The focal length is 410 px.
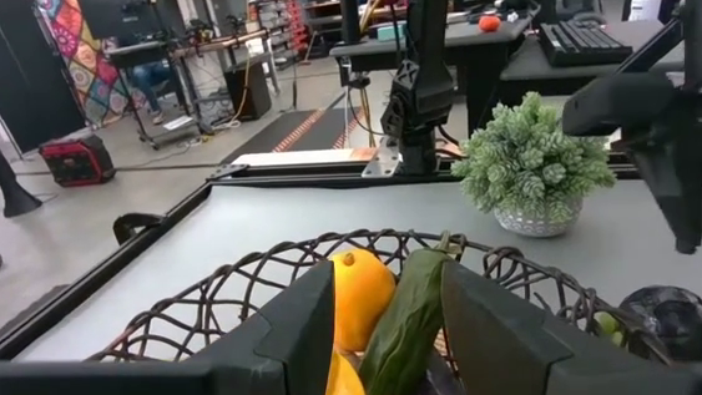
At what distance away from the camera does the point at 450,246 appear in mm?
275

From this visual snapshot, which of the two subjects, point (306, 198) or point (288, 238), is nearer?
point (288, 238)

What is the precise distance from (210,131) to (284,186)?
369.2 centimetres

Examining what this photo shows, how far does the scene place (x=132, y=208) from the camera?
9.213 feet

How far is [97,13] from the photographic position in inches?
135.14

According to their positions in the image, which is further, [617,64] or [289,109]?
[289,109]

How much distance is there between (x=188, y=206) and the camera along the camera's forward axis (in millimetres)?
654

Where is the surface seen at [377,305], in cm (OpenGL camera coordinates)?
(1.7, -7.0, -25.7)

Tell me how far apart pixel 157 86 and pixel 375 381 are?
14.732ft

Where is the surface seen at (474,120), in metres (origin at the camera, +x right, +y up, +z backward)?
(0.296, 0.185, -0.973)

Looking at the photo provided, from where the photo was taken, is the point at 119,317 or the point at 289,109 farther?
the point at 289,109

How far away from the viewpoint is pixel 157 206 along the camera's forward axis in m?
2.783

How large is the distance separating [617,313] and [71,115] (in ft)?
17.626

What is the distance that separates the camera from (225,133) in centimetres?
402.6

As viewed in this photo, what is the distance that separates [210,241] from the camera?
21.92 inches

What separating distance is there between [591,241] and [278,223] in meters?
0.384

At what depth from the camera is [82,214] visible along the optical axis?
9.410 feet

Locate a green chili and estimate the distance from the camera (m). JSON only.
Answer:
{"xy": [405, 323], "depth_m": 0.242}

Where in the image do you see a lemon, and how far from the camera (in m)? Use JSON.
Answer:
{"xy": [359, 290], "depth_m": 0.256}
